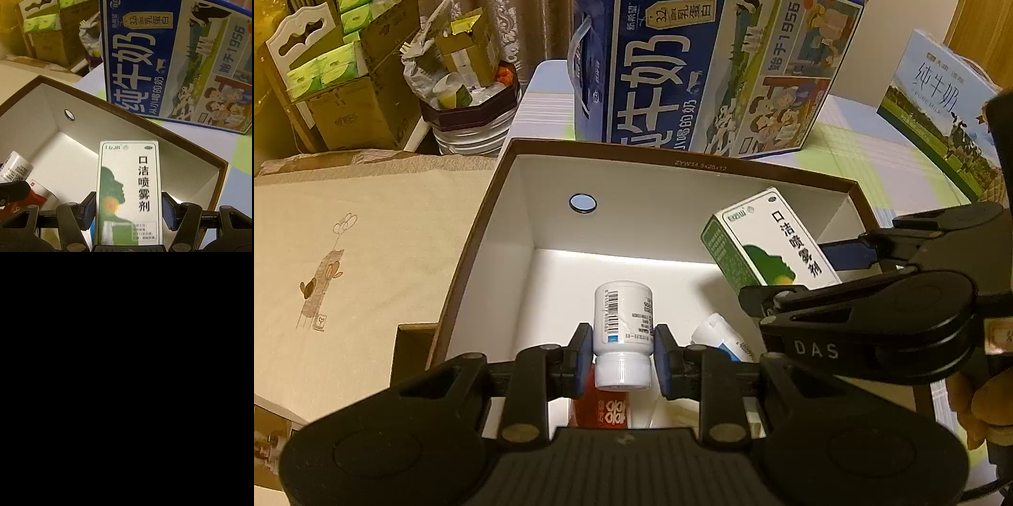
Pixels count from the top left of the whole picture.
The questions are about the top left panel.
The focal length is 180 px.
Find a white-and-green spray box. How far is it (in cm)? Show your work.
Pixel: (129, 193)
Edge pixels: (97, 193), (161, 193)
Apparent span = 161 - 97 = 64 px
Actual span ≈ 4.7 cm
Distance = focal length · actual span / apparent span = 180 · 4.7 / 64 = 13.2 cm
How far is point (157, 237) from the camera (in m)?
0.113
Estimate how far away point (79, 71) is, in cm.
96.3
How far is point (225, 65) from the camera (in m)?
0.196
